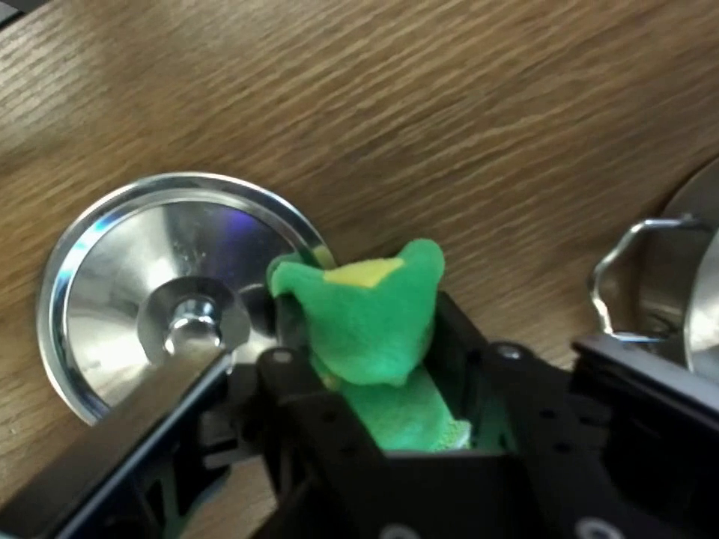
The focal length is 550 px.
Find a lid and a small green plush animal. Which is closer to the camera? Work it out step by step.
Lid: pixel (153, 290), depth ≈ 18.1 cm
Small green plush animal: pixel (367, 300), depth ≈ 14.6 cm
Comparison: 14.6 < 18.1
Closer to the camera: small green plush animal
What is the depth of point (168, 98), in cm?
16.5
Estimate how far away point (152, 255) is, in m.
0.18
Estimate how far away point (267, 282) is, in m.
0.18
